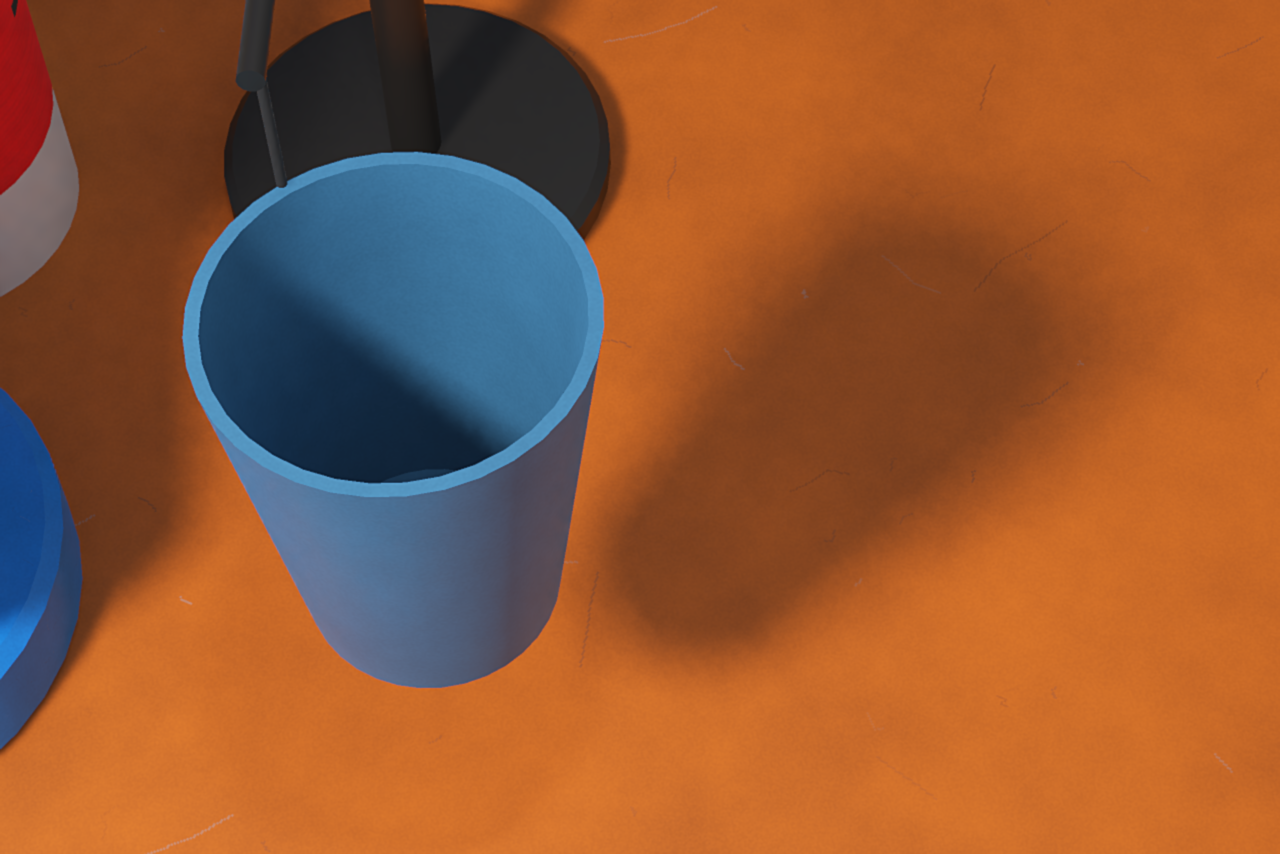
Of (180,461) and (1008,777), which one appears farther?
(180,461)

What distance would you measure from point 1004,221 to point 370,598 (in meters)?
0.33

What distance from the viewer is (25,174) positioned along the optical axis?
0.78 meters

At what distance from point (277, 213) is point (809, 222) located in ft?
0.98

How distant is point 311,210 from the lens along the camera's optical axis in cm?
55.0

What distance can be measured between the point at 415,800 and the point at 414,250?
0.20m

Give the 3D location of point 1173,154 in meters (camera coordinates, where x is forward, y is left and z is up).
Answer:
(0.829, -0.163, 0.083)

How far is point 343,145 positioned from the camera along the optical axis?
818 millimetres

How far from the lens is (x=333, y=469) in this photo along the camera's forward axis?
23.81 inches

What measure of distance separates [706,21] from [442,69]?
88 millimetres

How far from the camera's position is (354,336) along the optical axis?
1.909ft

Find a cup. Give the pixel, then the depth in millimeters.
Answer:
(404, 383), 598 millimeters

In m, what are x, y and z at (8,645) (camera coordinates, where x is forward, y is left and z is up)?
(0.704, 0.164, -0.057)

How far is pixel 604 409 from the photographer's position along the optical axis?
0.78 m

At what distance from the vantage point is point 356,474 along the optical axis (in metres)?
0.61

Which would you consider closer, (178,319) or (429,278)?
(429,278)

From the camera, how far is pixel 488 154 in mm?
815

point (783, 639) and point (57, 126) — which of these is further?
point (57, 126)
